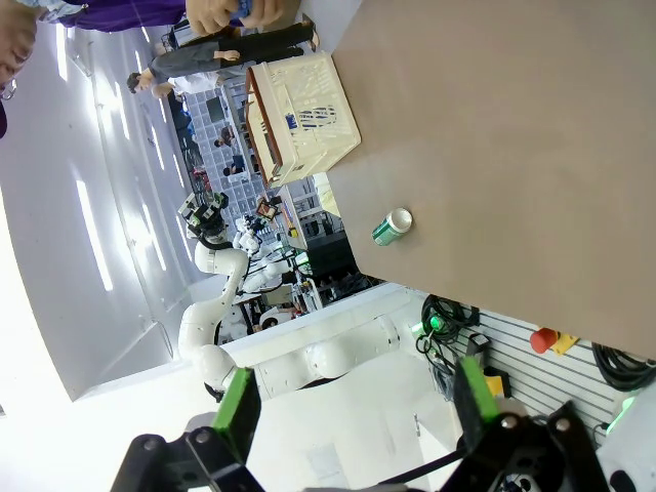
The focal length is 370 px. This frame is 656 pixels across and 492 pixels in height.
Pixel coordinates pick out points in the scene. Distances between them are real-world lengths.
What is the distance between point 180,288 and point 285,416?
141.15 inches

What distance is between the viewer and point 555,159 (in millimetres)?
338

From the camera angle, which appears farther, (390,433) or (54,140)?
(54,140)

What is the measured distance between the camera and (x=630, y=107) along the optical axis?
0.737 ft

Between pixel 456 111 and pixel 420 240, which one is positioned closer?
pixel 456 111

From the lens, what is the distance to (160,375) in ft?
5.84

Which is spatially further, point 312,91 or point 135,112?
point 135,112

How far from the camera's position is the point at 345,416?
200.2 centimetres

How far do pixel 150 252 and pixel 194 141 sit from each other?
6.738 feet

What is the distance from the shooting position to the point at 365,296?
6.912 ft

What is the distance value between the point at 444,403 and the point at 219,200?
1851 mm

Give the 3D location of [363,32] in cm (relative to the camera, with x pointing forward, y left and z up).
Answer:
(61.5, -5.7, 41.9)

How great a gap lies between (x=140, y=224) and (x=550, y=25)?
15.301 feet

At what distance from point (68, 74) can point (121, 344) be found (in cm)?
280.9

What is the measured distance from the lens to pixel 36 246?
183.1 cm

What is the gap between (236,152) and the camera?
5.35 m

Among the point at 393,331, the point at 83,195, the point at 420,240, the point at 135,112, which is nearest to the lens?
the point at 420,240

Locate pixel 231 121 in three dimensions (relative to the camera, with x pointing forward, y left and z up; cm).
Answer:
(492.5, 144.7, 188.5)

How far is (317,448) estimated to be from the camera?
1967mm

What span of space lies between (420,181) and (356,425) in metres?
1.79

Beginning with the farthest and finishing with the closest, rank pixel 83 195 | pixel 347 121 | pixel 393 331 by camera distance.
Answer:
pixel 83 195 → pixel 393 331 → pixel 347 121

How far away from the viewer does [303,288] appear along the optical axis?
298.6 centimetres

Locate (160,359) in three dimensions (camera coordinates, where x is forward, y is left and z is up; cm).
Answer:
(334.4, 172.4, -104.9)
